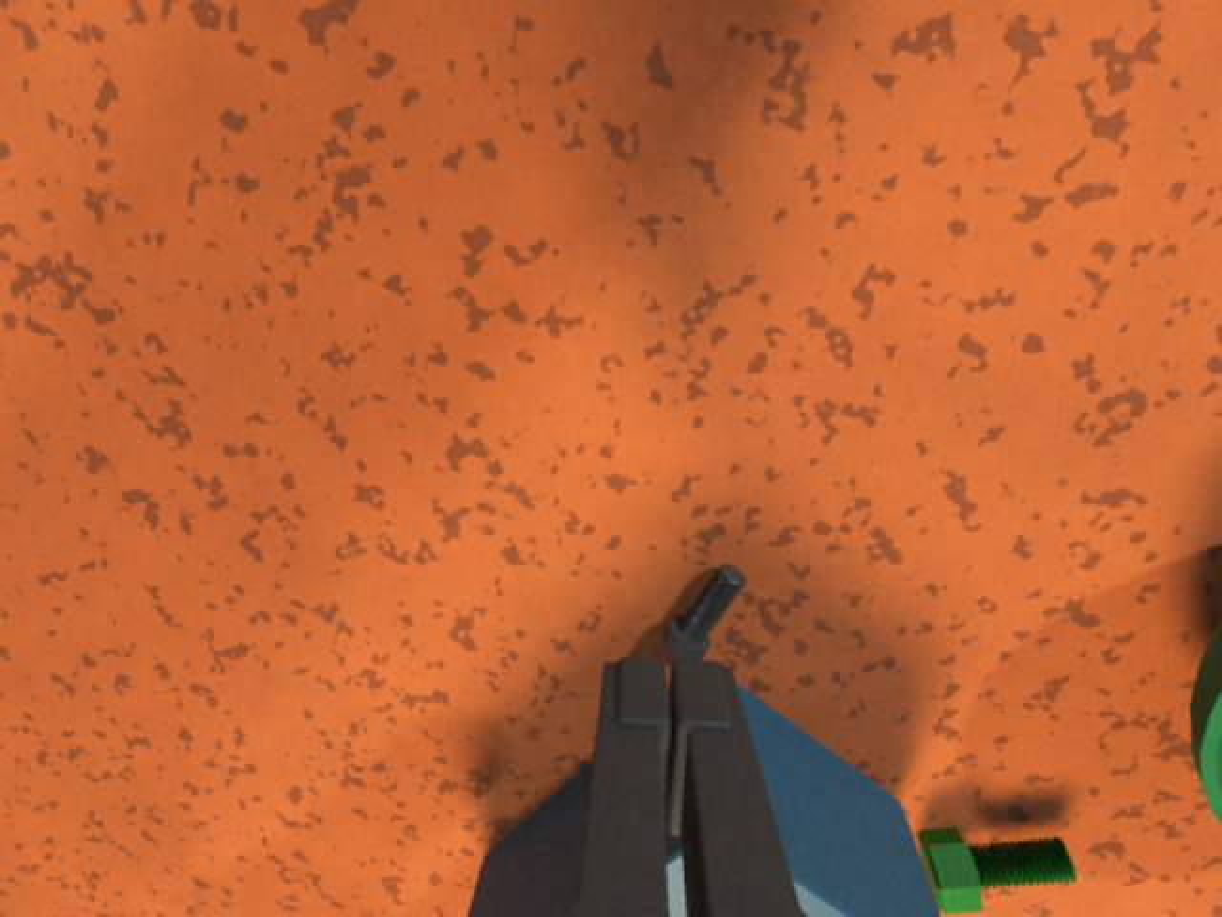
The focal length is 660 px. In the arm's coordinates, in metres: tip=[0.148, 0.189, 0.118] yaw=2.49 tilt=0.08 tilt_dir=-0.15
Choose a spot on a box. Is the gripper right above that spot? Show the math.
Box: at (816, 818)
Going straight down, the gripper lands at: (669, 559)
Gap right in the picture ~ 0.040 m
Gap up in the picture ~ -0.052 m
Picture right, in the arm's axes = (cos(yaw), sin(yaw)) = (cos(2.49), sin(2.49)) = (-0.795, 0.606)
Picture up, in the arm's axes = (-sin(yaw), cos(yaw)) = (-0.606, -0.795)
Move = gap right * picture right + gap up * picture up = 0.040 * (-0.795, 0.606) + (-0.052) * (-0.606, -0.795) = (0.000, 0.066) m
Target = tip + move = (0.148, 0.189) + (0.000, 0.066) = (0.148, 0.255) m
Distance to move = sqrt(0.000**2 + 0.066**2) = 0.066 m
Lined up (within 0.02 m)? 0.066 >= 0.02, so no
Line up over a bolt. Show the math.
Bolt: at (703, 616)
Going straight down, the gripper lands at: (669, 559)
Gap right in the picture ~ 0.010 m
Gap up in the picture ~ -0.010 m
Picture right, in the arm's axes = (cos(yaw), sin(yaw)) = (cos(2.49), sin(2.49)) = (-0.795, 0.606)
Picture up, in the arm's axes = (-sin(yaw), cos(yaw)) = (-0.606, -0.795)
Move = gap right * picture right + gap up * picture up = 0.010 * (-0.795, 0.606) + (-0.010) * (-0.606, -0.795) = (-0.002, 0.014) m
Target = tip + move = (0.148, 0.189) + (-0.002, 0.014) = (0.146, 0.203) m
Distance to move = sqrt((-0.002)**2 + 0.014**2) = 0.014 m
Lined up before the move (within 0.02 m)? 0.014 < 0.02, so yes
